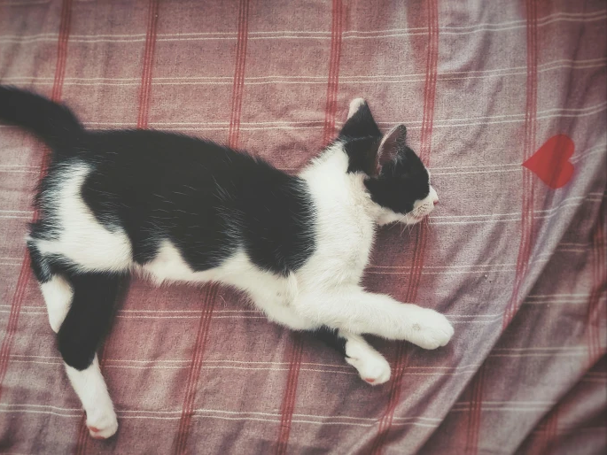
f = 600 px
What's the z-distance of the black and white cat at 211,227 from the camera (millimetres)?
approx. 547 millimetres
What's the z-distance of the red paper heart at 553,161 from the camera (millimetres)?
approx. 574 millimetres
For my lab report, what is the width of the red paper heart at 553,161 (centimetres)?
approx. 4.9 centimetres
